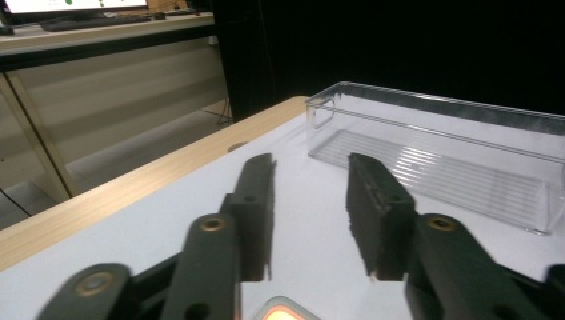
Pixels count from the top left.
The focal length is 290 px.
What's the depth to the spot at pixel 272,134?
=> The spot at pixel 272,134 sits about 42.8 centimetres away.
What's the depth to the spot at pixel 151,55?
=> The spot at pixel 151,55 sits about 137.6 centimetres away.
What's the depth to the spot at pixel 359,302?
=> The spot at pixel 359,302 sits about 20.2 centimetres away.
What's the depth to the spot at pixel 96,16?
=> The spot at pixel 96,16 sits about 138.6 centimetres away.
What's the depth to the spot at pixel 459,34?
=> The spot at pixel 459,34 sits about 67.7 centimetres away.
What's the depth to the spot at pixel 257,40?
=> The spot at pixel 257,40 sits about 120.9 centimetres away.
